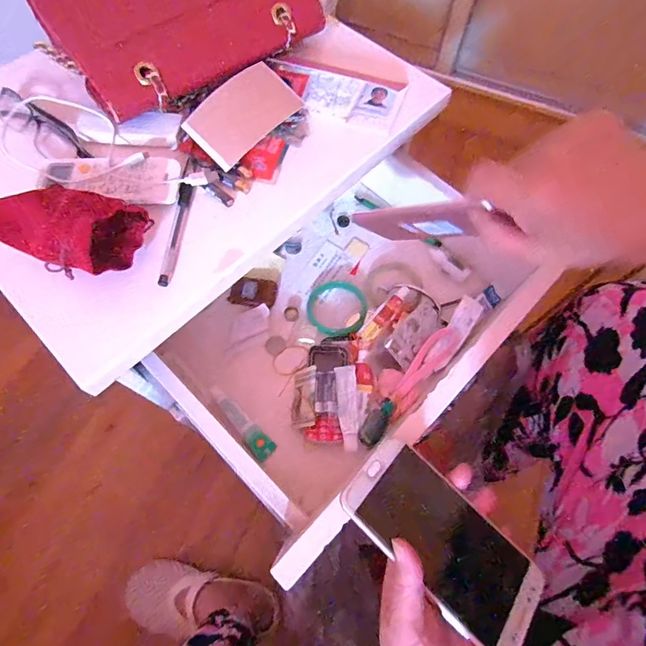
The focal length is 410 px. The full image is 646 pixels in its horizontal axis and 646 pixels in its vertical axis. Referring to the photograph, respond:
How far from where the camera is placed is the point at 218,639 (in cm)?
47.5

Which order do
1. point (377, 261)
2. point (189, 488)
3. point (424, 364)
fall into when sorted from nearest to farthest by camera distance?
point (424, 364), point (377, 261), point (189, 488)

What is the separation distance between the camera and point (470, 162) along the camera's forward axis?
114.7cm

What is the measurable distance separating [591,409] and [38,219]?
531 mm

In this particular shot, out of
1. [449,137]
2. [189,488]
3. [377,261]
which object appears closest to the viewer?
[377,261]

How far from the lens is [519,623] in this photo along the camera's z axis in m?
0.275

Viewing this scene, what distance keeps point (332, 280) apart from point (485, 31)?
0.938 m

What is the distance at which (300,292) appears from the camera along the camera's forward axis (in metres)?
0.530

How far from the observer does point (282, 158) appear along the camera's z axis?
0.416 metres

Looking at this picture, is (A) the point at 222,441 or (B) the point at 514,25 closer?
(A) the point at 222,441

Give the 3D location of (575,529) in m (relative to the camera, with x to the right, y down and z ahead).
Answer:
(0.256, 0.210, 0.416)

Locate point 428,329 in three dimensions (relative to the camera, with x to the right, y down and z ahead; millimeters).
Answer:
(129, 7, 499)

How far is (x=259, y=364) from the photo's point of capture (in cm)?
49.0

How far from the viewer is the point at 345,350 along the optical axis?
1.615ft

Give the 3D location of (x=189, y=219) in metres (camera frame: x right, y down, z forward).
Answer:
(-0.123, -0.096, 0.377)

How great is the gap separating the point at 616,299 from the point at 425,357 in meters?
0.202

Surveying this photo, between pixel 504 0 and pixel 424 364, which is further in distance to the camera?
pixel 504 0

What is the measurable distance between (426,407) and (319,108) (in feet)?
1.066

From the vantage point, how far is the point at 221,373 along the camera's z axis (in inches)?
18.73

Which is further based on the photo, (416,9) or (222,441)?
(416,9)

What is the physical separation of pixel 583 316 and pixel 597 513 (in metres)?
0.199

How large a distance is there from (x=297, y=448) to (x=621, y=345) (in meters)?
0.347

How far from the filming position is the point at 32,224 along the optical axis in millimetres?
311
